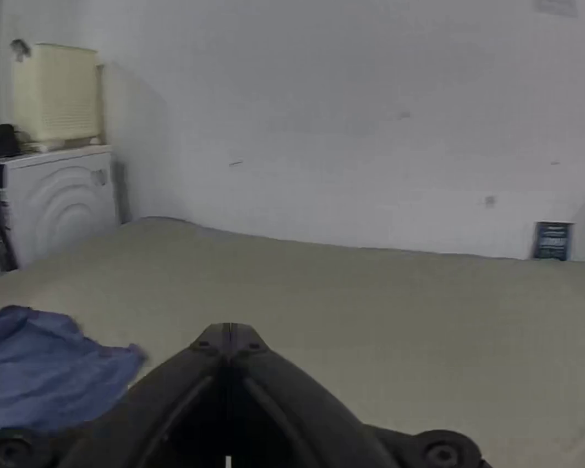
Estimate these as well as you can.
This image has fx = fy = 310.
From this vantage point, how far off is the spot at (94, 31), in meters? 1.178 meters
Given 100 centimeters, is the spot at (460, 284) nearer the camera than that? yep
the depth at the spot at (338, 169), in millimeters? 1116 millimeters
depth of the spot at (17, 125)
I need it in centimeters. 97.6 centimeters
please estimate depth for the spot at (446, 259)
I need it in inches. 39.5 inches
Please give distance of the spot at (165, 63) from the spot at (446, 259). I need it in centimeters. 137.0 centimeters
